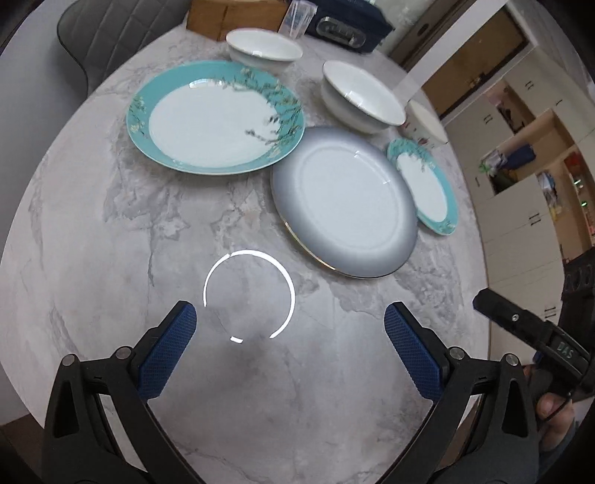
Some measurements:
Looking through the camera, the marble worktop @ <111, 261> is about 171 millimeters away.
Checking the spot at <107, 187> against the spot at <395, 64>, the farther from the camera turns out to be the spot at <395, 64>.
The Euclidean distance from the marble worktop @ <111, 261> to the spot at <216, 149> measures 176 millimeters.
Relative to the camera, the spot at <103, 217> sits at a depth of 178 millimeters.
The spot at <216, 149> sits 254 millimeters from the camera.
